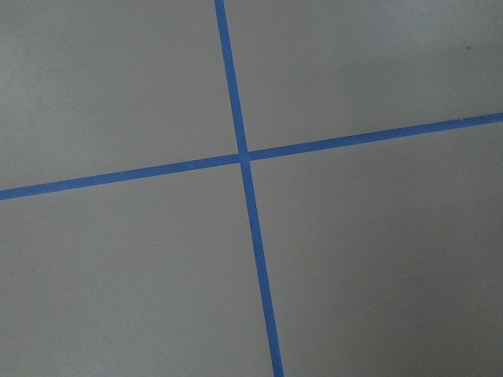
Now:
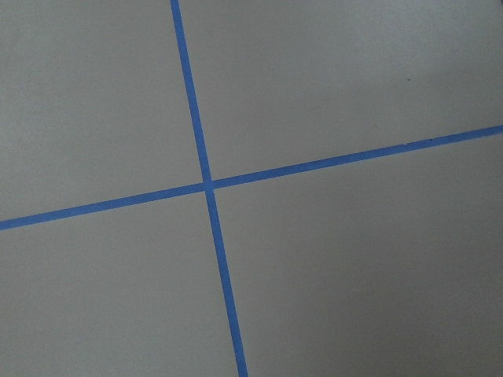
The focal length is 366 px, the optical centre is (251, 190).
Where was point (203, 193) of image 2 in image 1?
[237, 165]
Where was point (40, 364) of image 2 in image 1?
[60, 341]
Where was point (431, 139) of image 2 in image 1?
[489, 115]
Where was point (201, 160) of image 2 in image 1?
[237, 129]
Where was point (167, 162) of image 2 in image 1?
[200, 130]
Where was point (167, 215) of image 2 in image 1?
[199, 188]
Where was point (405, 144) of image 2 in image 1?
[461, 120]
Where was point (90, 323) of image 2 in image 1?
[114, 299]
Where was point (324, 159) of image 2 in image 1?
[372, 132]
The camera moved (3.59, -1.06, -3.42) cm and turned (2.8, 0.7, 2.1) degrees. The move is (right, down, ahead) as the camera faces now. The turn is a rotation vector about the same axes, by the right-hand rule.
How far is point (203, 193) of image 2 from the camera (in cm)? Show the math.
Match in image 1: (237, 165)
Lens distortion: small
Without the rotation = (237, 165) rotated by (-2.8, -0.7, -2.1) degrees = (232, 184)
Parallax in x = 232 - 203 = 29 px
Pixels from centre = 232 - 251 = -19 px
Depth = (focal length * move right - pixels from centre * move ahead) / parallax = (366 * 3.59 - (-19) * (-3.42)) / 29 = (1313.94 - 64.98) / 29 = 1248.96 / 29 = 43.1 cm
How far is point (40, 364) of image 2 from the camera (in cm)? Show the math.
Match in image 1: (60, 341)
Lens distortion: small
Without the rotation = (60, 341) rotated by (-2.8, -0.7, -2.1) degrees = (56, 371)
Parallax in x = 56 - 40 = 16 px
Pixels from centre = 56 - 251 = -195 px
Depth = (focal length * move right - pixels from centre * move ahead) / parallax = (366 * 3.59 - (-195) * (-3.42)) / 16 = (1313.94 - 666.9) / 16 = 647.04 / 16 = 40.4 cm
